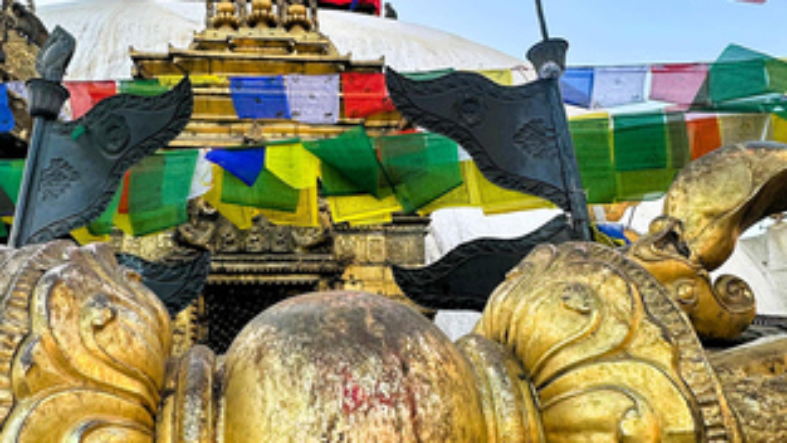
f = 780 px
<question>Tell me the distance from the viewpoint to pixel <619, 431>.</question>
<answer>1.14 metres</answer>
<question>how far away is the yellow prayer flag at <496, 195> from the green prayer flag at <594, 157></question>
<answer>0.47 metres</answer>
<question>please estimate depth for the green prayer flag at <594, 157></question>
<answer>3.54 metres</answer>
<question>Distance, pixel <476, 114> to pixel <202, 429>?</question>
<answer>1.87 metres</answer>
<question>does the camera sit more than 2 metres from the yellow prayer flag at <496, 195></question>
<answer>yes</answer>
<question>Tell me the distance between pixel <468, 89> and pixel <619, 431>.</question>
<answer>1.80 metres</answer>
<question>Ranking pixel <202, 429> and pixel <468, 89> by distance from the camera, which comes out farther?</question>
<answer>pixel <468, 89></answer>
